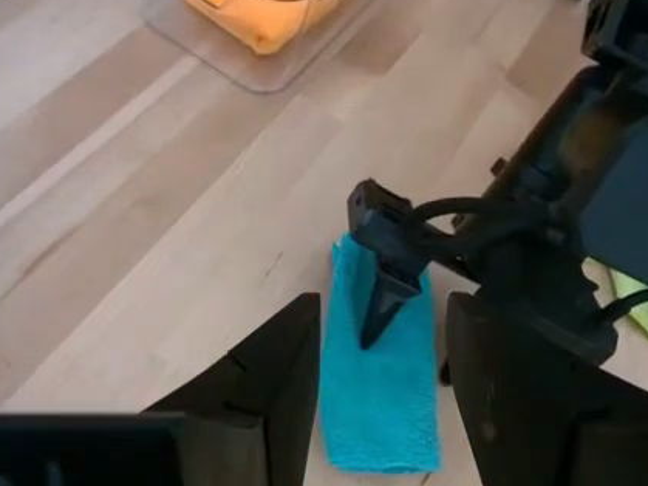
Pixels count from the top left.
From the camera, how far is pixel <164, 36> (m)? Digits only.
0.423

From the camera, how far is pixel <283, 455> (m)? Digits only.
0.075

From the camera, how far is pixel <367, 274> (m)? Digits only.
0.342

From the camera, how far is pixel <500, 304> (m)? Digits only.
0.257

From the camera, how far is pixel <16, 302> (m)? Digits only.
0.317

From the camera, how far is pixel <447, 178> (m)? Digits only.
0.426

